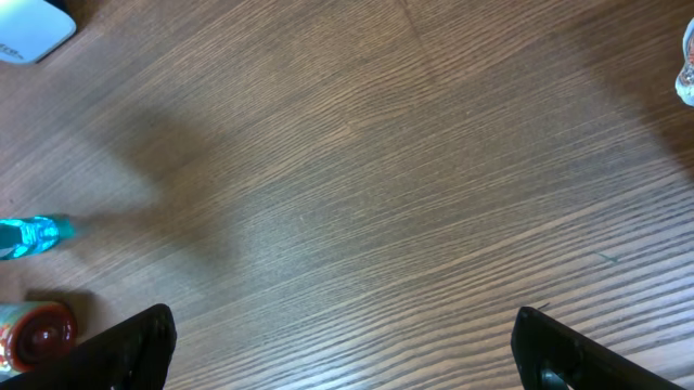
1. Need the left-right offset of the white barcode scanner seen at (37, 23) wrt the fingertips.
28.3 cm to the left
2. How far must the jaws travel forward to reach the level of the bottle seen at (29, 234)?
22.0 cm
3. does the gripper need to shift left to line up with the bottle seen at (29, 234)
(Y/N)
Y
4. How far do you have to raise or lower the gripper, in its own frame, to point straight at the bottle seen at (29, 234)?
10.6 cm down
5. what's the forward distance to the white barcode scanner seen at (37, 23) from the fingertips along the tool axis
28.3 cm
